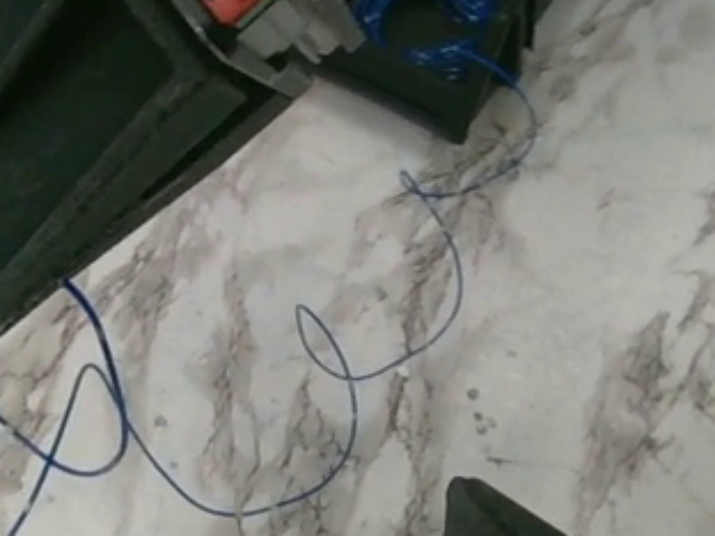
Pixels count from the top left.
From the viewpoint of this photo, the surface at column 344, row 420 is 467 millimetres away.
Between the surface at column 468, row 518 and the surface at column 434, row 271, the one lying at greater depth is the surface at column 434, row 271.
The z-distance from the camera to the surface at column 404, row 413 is 465 millimetres.
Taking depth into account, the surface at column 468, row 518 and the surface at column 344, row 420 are 339 millimetres apart.
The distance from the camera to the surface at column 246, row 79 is 133 millimetres.
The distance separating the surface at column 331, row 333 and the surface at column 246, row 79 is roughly 359 millimetres.
